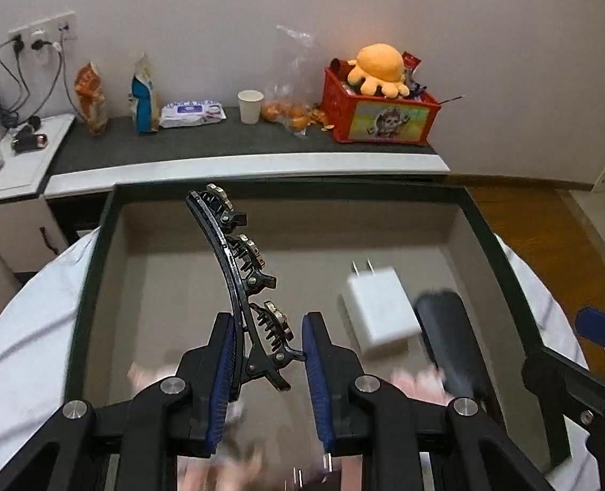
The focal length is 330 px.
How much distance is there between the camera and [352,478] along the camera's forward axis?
117mm

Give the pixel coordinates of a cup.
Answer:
[250,106]

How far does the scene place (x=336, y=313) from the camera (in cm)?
22.8

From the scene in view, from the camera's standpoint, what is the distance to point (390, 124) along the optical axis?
0.925 metres

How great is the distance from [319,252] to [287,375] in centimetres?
10.2

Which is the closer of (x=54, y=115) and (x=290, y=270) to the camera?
(x=290, y=270)

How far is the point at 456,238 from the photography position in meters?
0.273

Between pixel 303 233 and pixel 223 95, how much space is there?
87.7cm

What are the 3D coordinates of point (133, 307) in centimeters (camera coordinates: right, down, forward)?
(-11.6, 4.3, 20.3)

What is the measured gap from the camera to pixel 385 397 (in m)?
0.076

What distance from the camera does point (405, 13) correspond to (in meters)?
0.844

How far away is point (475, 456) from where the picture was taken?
0.055 metres

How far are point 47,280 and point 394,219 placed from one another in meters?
0.290

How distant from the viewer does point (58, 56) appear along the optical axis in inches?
26.00

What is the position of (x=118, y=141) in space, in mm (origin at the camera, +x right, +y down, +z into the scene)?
(-525, -300, 804)

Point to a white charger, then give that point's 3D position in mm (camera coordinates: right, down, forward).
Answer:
(380,308), at (52, 41, 210)

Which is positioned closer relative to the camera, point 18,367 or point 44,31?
point 18,367

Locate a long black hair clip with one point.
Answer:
(239, 271)

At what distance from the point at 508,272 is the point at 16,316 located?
376 mm

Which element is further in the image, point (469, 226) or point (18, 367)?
point (469, 226)

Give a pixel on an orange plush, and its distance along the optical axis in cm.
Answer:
(380, 67), 81.7 cm

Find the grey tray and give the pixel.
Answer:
(97, 260)

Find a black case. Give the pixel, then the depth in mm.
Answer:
(452, 341), 211 mm
